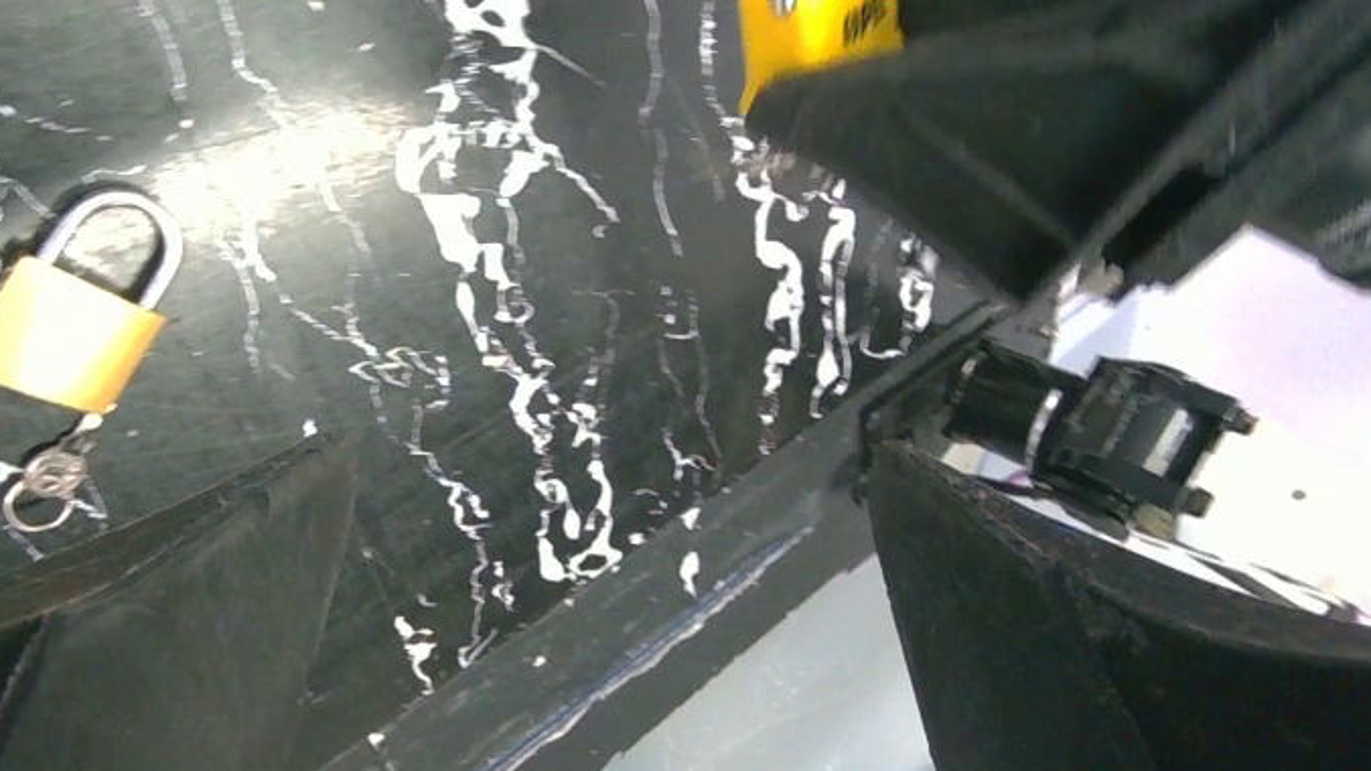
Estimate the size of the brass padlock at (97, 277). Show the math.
True span ~ 5.8 cm
Edges: (27, 395), (146, 197)
Span in the image = sqrt((146 - 27)**2 + (395 - 197)**2) = 231 px
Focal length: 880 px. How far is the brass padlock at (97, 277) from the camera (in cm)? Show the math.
Distance = focal length * true span / span in the image = 880 * 5.8 / 231 = 22.1 cm
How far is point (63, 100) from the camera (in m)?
0.21
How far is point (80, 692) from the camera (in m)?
0.07
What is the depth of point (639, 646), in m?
0.43
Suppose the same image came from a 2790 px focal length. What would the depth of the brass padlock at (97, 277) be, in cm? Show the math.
Distance = focal length * true span / span in the image = 2790 * 5.8 / 231 = 70.1 cm
